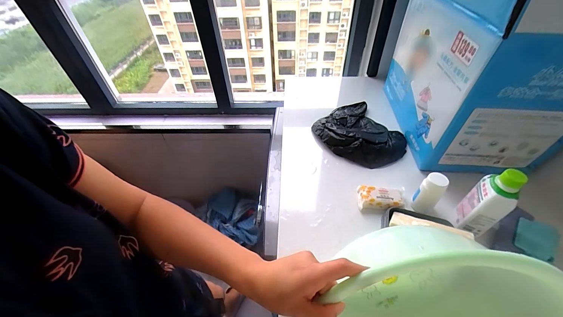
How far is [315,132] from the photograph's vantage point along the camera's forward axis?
26.51 inches

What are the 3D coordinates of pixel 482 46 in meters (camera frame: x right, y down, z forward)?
(0.332, -0.184, 0.399)

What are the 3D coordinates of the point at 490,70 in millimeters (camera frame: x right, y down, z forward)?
(345, -145, 400)

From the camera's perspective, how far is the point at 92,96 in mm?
1092

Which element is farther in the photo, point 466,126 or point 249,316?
point 249,316

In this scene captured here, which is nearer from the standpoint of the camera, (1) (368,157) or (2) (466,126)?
(2) (466,126)

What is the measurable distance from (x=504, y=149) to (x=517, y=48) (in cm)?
23.5

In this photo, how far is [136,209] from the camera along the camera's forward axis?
32.9cm

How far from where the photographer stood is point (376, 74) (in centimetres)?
88.8

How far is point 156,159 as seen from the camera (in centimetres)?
127.6

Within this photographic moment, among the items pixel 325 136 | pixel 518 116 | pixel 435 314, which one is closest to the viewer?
pixel 435 314

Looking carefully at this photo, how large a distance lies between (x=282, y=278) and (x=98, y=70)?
1229 millimetres

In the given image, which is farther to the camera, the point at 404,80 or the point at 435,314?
the point at 404,80

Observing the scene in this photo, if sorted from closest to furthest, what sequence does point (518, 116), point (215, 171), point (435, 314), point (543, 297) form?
point (543, 297), point (435, 314), point (518, 116), point (215, 171)

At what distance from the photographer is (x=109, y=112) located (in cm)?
114.3

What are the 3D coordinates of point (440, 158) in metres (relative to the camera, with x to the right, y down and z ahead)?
(0.358, 0.000, 0.543)

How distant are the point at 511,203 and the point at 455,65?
0.267 metres

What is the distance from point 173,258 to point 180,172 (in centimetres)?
108.3

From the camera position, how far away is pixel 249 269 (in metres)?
0.301

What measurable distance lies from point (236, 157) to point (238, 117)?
211 millimetres

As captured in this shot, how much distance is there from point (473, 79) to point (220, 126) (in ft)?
3.022

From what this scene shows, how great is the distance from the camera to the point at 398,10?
0.727 m

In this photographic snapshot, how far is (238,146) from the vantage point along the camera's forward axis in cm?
115.7
